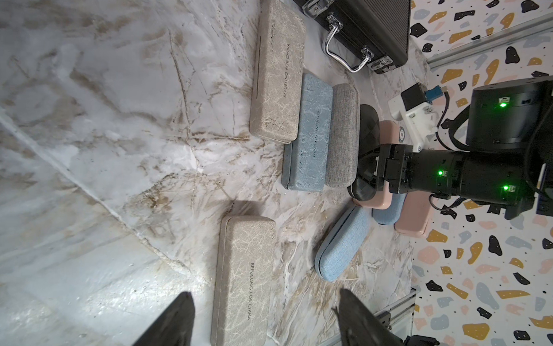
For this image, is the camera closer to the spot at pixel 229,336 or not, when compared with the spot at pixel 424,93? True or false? True.
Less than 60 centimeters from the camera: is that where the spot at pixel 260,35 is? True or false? True.
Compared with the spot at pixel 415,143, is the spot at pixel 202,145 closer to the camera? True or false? True.
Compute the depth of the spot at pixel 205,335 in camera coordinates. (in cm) 24.3 centimeters or so.
